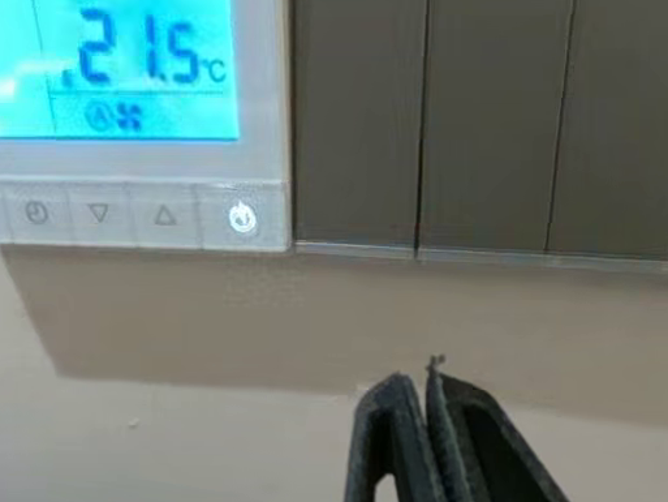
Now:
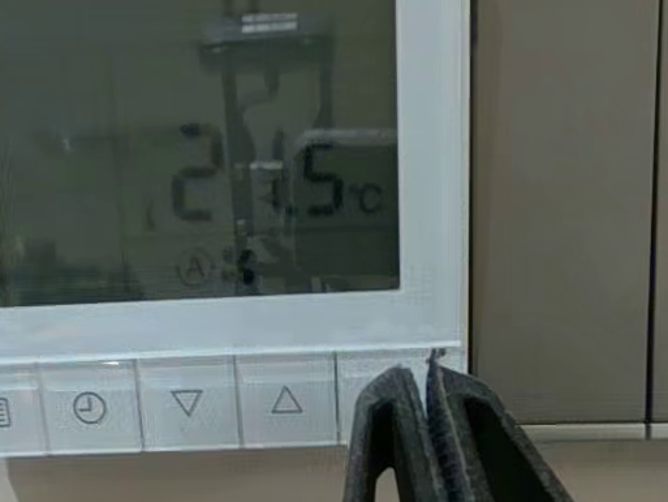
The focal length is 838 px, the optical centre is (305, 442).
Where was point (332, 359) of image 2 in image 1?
[192, 188]
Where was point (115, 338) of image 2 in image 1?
[49, 165]
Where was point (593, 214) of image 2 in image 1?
[383, 88]
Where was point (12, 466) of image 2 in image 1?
[4, 245]
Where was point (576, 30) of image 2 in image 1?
out of view
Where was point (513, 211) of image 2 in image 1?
[325, 83]
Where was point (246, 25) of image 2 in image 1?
out of view
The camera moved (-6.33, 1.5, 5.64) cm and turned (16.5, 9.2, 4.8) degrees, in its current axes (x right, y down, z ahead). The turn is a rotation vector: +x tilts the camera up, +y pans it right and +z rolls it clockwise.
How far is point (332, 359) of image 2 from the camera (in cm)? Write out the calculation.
Match in image 1: (192, 188)
Lens distortion: small
Corrected for the turn = (192, 188) rotated by (-16.5, -9.2, -4.8) degrees = (47, 448)
Parallax in x = 47 - 332 = -285 px
Pixels from centre = 47 - 305 = -258 px
Depth = (focal length * move right - pixels from centre * move ahead) / parallax = (838 * (-6.33) - (-258) * 5.64) / (-285) = (-5304.54 - (-1455.12)) / (-285) = -3849.42 / (-285) = 13.5 cm
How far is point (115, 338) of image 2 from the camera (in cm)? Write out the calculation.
Match in image 1: (49, 165)
Lens distortion: small
Corrected for the turn = (49, 165) rotated by (-16.5, -9.2, -4.8) degrees = (-104, 435)
Parallax in x = -104 - 115 = -219 px
Pixels from centre = -104 - 305 = -409 px
Depth = (focal length * move right - pixels from centre * move ahead) / parallax = (838 * (-6.33) - (-409) * 5.64) / (-219) = (-5304.54 - (-2306.76)) / (-219) = -2997.78 / (-219) = 13.7 cm
